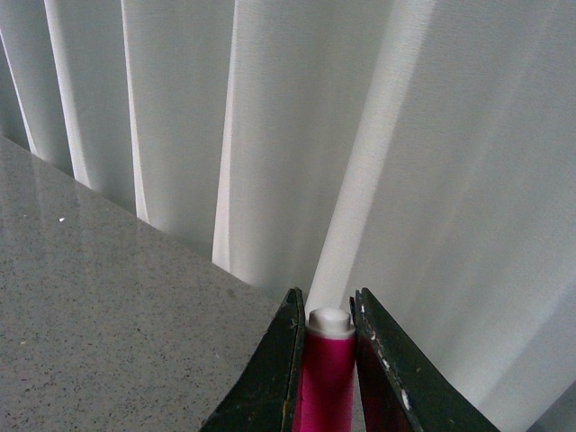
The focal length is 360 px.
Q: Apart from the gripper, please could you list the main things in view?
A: Deep pink cylindrical object, speckled grey surface, pale pleated curtain
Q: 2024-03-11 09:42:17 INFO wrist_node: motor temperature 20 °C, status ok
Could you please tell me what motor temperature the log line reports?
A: The log line reports a motor temperature of 20 °C.
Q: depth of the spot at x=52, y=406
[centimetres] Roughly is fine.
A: 28 cm.
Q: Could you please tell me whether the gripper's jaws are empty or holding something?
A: Holding something
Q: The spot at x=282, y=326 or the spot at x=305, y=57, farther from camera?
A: The spot at x=305, y=57.
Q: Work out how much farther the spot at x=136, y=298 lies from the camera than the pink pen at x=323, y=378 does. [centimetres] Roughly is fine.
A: 30 cm.
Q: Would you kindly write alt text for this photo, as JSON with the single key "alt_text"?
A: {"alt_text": "Black gripper fingers around a deep pink cylindrical object with a pale end, above a speckled grey surface beside a pale pleated curtain"}
